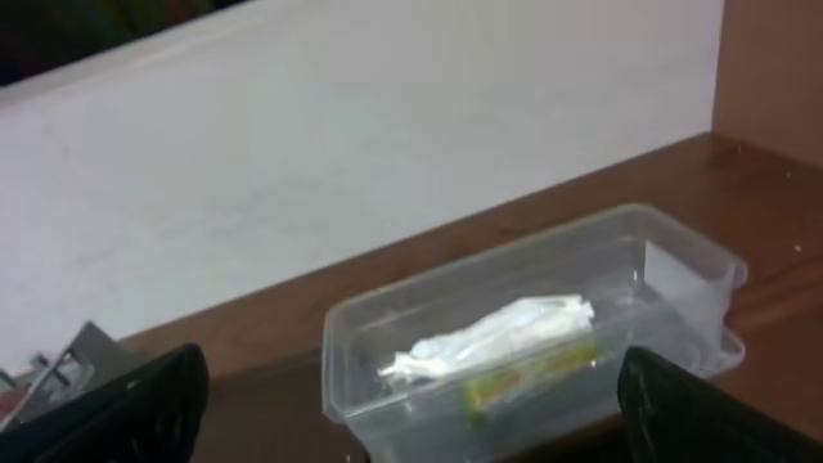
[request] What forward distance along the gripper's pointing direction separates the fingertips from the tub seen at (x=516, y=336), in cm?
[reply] 25.0 cm
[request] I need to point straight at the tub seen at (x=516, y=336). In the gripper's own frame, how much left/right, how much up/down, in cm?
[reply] Right by 10.2 cm, down by 18.7 cm
